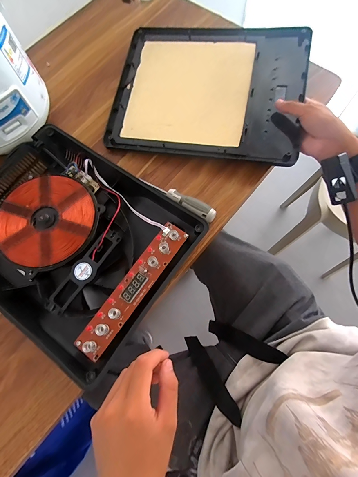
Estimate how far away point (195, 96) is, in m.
0.467
